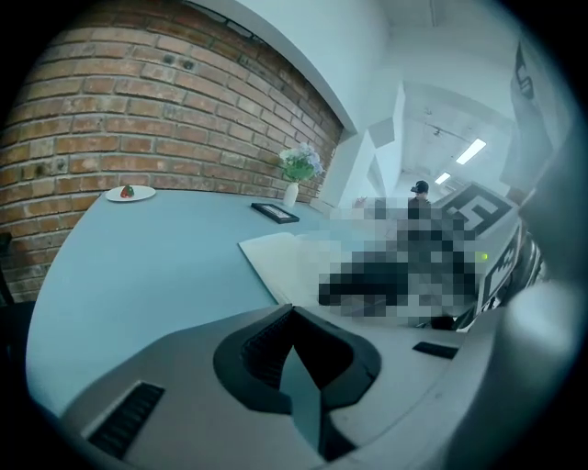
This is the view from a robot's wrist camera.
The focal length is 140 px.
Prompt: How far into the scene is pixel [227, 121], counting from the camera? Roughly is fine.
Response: From the lens, pixel [227, 121] is about 41 cm away.

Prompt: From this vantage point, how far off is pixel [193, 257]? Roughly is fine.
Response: From the lens, pixel [193, 257] is about 18 cm away.

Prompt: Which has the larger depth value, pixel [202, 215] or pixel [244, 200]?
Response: Of pixel [202, 215] and pixel [244, 200], the one with the larger depth is pixel [244, 200].

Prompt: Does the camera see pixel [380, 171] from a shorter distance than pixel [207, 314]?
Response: No

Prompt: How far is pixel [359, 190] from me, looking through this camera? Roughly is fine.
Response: Seen from the camera, pixel [359, 190] lies at a depth of 125 cm.

